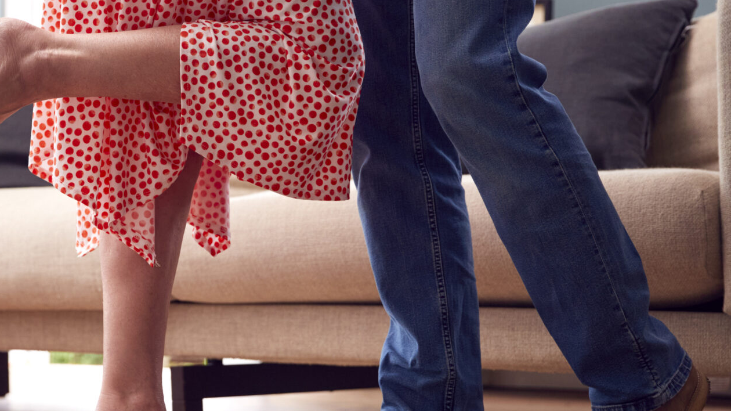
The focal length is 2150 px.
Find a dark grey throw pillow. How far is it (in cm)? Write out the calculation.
Pixel: (612, 72)
Edge pixels: (596, 167), (629, 4)
Apparent size = sqrt((629 - 596)**2 + (167 - 4)**2) = 166 px
Actual size ~ 33.4 cm
Depth = focal length * actual size / apparent size = 2150 * 33.4 / 166 = 432.6 cm
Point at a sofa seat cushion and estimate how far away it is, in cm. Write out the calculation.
Pixel: (342, 253)
Edge pixels: (181, 262), (716, 231)
Apparent size = sqrt((716 - 181)**2 + (262 - 231)**2) = 536 px
Actual size ~ 91.5 cm
Depth = focal length * actual size / apparent size = 2150 * 91.5 / 536 = 367.0 cm
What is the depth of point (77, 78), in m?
2.926
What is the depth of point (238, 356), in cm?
395.2
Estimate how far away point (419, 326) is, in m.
3.144
